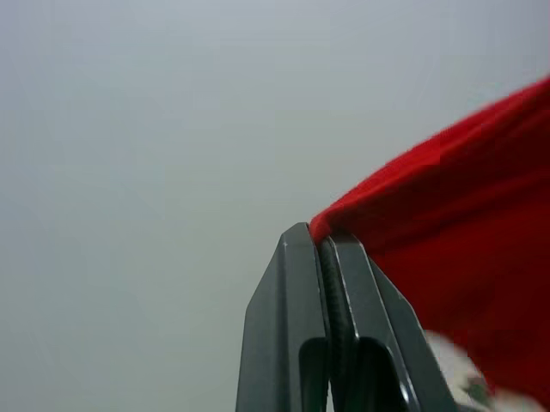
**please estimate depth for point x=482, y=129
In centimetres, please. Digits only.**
7.3

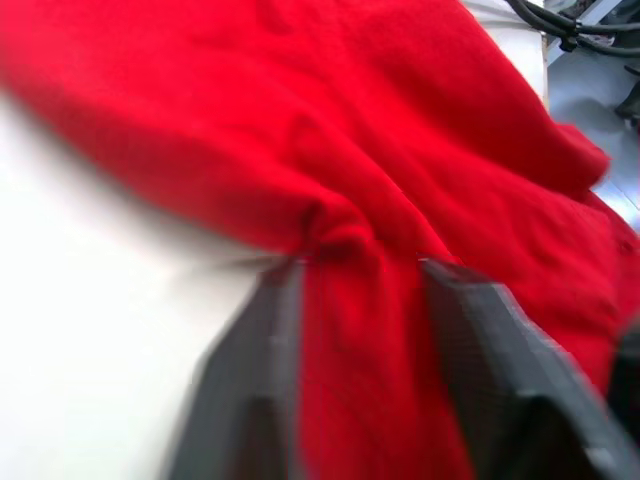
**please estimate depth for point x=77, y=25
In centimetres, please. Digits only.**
10.3

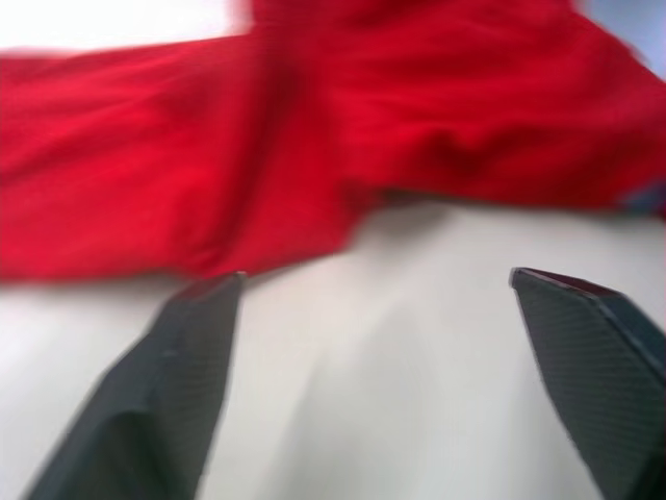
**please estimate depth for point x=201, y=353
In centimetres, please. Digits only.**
7.2

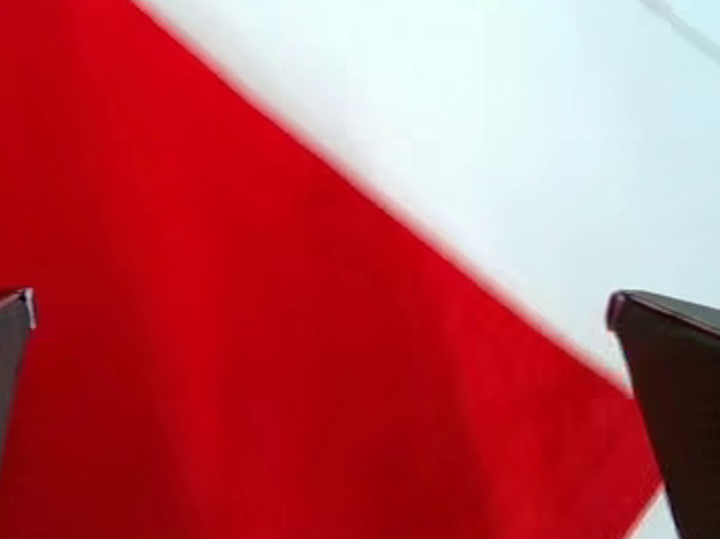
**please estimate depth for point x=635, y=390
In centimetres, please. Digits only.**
10.0

